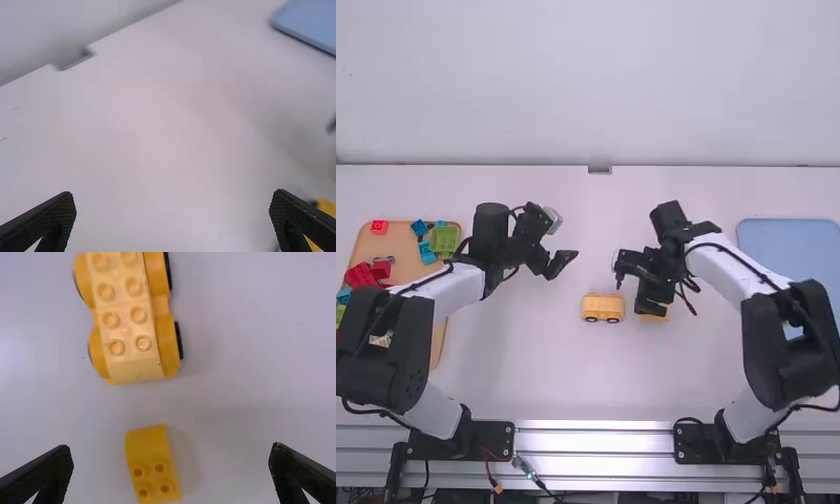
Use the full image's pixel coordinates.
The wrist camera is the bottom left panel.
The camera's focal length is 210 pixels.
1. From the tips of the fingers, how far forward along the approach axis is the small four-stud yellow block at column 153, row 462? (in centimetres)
3.7 centimeters
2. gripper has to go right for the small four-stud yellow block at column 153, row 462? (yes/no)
No
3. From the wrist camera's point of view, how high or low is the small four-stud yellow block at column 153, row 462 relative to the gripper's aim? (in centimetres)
Down by 4.5 centimeters
